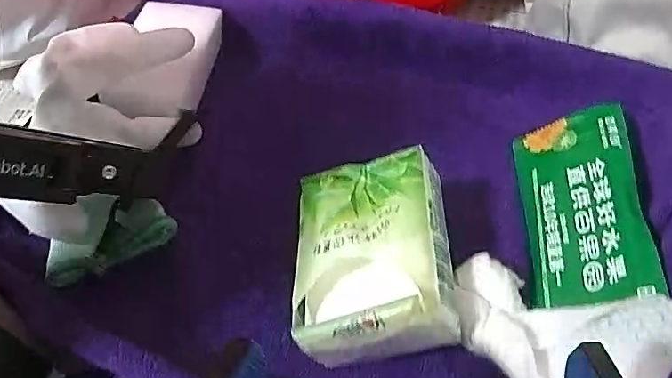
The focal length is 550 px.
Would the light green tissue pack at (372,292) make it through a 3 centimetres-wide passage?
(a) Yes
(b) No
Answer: (b) No
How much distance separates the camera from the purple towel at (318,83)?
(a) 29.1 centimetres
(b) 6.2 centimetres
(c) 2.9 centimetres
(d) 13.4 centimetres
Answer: (a) 29.1 centimetres
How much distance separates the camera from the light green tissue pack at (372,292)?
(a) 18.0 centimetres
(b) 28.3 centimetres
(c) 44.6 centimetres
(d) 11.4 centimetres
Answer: (a) 18.0 centimetres
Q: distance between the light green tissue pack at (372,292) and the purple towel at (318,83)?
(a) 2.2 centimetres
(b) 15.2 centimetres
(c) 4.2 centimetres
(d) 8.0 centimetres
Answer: (b) 15.2 centimetres
